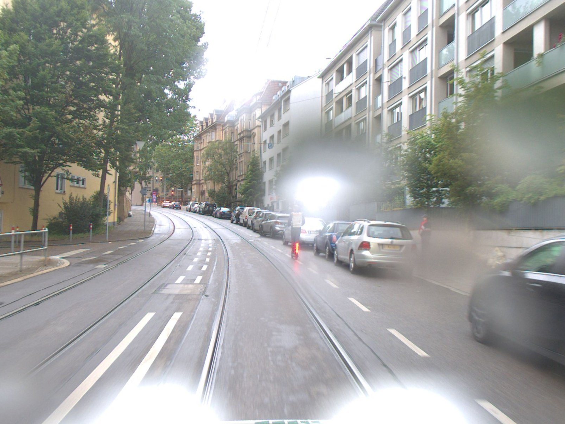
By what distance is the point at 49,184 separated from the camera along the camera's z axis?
1461 inches

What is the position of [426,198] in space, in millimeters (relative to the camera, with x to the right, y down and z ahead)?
(5734, -508, 22803)

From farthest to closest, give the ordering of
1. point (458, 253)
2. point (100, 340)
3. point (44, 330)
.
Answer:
1. point (458, 253)
2. point (44, 330)
3. point (100, 340)

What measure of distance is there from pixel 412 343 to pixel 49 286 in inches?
310

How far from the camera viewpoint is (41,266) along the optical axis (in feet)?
49.7

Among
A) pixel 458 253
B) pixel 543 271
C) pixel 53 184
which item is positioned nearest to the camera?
pixel 543 271

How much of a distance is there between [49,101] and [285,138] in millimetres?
38074

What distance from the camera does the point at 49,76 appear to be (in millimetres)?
29347

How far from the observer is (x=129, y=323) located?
793 cm

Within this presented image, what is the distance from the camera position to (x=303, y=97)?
2622 inches

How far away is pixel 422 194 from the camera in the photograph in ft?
75.3

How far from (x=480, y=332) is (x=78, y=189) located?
37384 mm

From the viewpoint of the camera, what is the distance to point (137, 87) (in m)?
43.3

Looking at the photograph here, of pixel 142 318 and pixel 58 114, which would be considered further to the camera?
pixel 58 114

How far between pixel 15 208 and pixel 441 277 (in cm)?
2711

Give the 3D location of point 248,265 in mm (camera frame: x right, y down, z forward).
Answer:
(-1029, 1552, 17271)

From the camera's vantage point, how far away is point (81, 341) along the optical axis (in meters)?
6.74

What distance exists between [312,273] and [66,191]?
1126 inches

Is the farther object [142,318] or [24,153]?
[24,153]

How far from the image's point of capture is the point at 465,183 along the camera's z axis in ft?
65.8

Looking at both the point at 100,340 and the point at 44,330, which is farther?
the point at 44,330

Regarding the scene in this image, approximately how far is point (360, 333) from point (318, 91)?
201 feet

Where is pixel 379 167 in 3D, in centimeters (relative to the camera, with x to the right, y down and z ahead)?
(604, -262, 3564)
